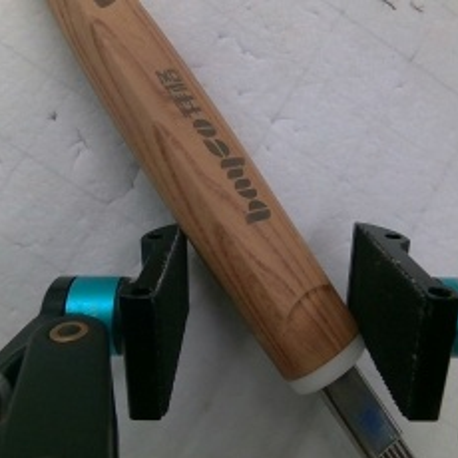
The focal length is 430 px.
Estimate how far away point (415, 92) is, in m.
0.120
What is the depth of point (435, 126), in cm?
12.0
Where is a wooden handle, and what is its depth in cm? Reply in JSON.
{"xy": [192, 156], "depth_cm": 8.1}
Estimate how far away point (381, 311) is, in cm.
7.6
